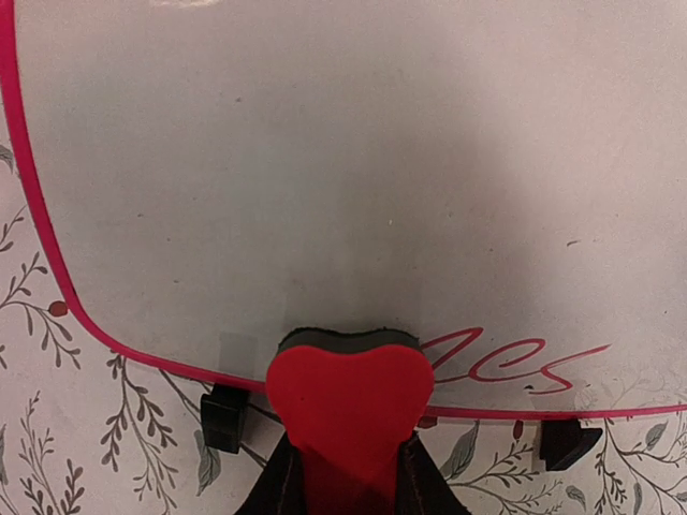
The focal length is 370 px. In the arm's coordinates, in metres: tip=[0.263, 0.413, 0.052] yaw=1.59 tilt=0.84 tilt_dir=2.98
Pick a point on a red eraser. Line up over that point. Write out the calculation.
Red eraser: pixel (349, 392)
Going straight down, the gripper lands at: (350, 442)
Error right in the picture ≈ -0.004 m
Error up in the picture ≈ 0.014 m
Picture right, in the arm's axes = (cos(yaw), sin(yaw)) = (cos(1.59), sin(1.59)) = (-0.019, 1.000)
Picture up, in the arm's axes = (-sin(yaw), cos(yaw)) = (-1.000, -0.019)
Move = error right × picture right + error up × picture up = -0.004 × (-0.019, 1.000) + 0.014 × (-1.000, -0.019) = (-0.014, -0.004) m
New position = tip + move = (0.263, 0.413) + (-0.014, -0.004) = (0.249, 0.409) m
Distance to move = √((-0.014)² + (-0.004)²) = 0.015 m
Lined up to begin with (within 0.02 m)? 0.015 < 0.02, so yes
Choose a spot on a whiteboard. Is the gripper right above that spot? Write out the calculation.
Whiteboard: pixel (323, 193)
Going straight down, the gripper lands at: (350, 442)
Error right in the picture ≈ -0.013 m
Error up in the picture ≈ 0.047 m
Picture right, in the arm's axes = (cos(yaw), sin(yaw)) = (cos(1.59), sin(1.59)) = (-0.019, 1.000)
Picture up, in the arm's axes = (-sin(yaw), cos(yaw)) = (-1.000, -0.019)
Move = error right × picture right + error up × picture up = -0.013 × (-0.019, 1.000) + 0.047 × (-1.000, -0.019) = (-0.047, -0.014) m
New position = tip + move = (0.263, 0.413) + (-0.047, -0.014) = (0.216, 0.399) m
Distance to move = √((-0.047)² + (-0.014)²) = 0.049 m
Lined up (within 0.02 m)? 0.049 ≥ 0.02, so no
